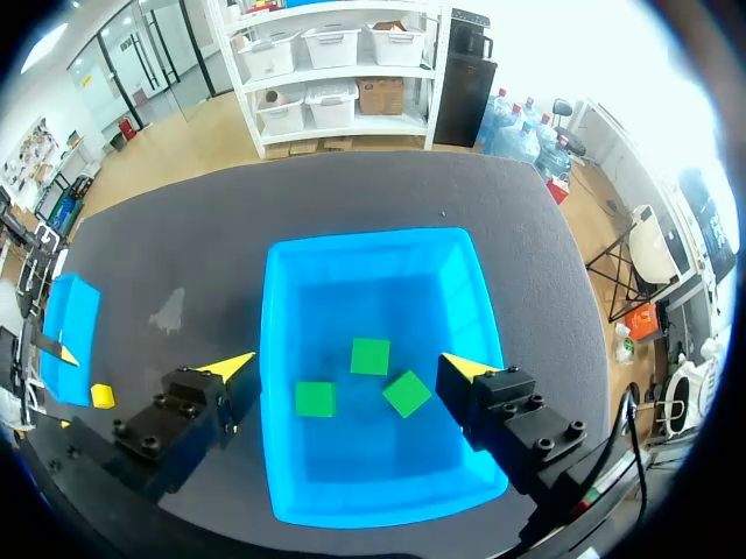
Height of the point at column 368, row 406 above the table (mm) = 0
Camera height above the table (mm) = 236
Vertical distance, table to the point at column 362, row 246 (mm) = 69
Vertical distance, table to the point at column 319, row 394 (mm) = 25
